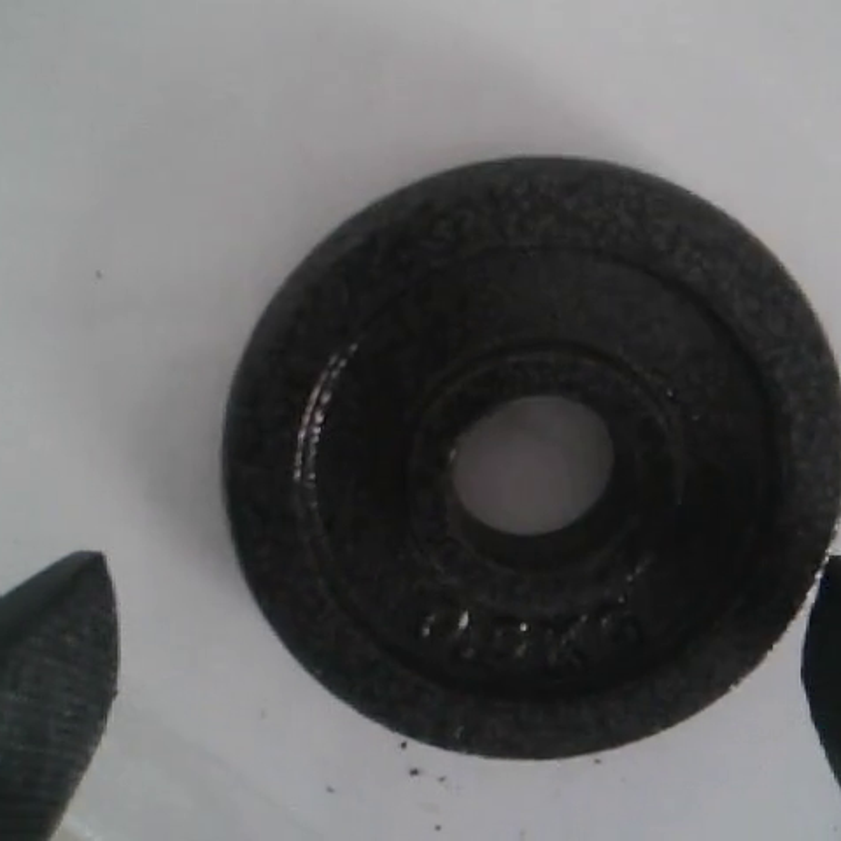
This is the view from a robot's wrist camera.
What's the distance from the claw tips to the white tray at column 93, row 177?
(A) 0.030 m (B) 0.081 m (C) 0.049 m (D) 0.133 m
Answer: B
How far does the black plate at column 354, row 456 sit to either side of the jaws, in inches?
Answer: Left: 0.6 in
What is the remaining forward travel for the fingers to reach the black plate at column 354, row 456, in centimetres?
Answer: 0.7 cm
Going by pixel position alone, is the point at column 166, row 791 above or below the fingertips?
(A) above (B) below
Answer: B
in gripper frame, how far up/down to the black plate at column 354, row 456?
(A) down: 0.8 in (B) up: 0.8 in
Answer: B
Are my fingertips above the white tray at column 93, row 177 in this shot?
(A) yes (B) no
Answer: B
